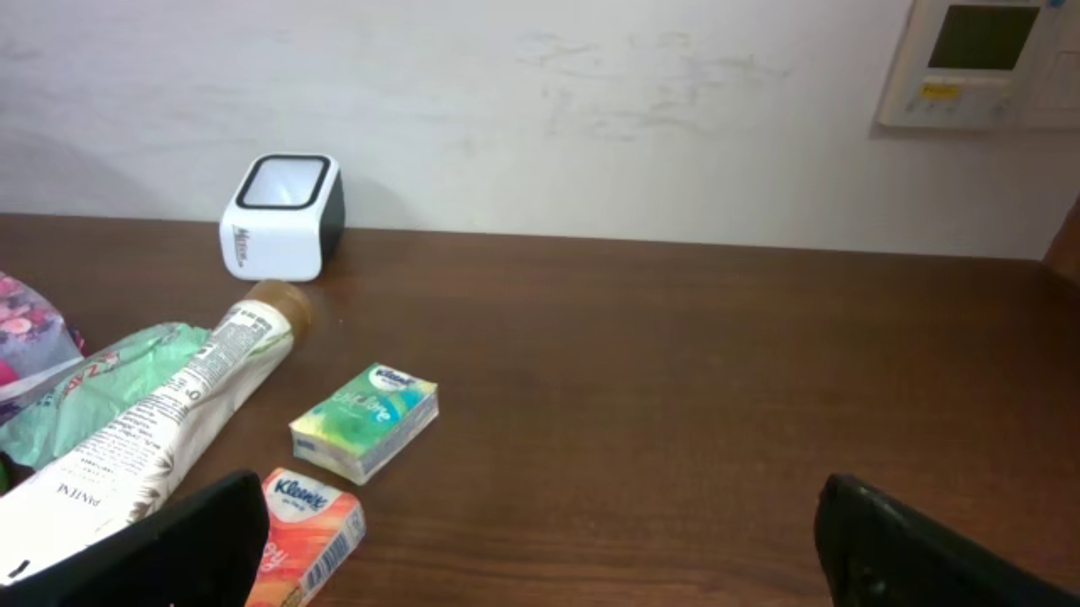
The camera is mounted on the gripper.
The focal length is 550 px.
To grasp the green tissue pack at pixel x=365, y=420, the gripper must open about 5 cm.
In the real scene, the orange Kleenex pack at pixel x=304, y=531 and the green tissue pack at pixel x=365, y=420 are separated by 7 cm, point to point.
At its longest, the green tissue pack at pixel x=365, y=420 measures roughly 8 cm.
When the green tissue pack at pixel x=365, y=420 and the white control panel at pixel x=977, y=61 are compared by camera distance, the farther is the white control panel.
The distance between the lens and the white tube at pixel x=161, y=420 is 29 cm.
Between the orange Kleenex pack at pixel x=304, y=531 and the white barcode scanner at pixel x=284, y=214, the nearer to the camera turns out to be the orange Kleenex pack.
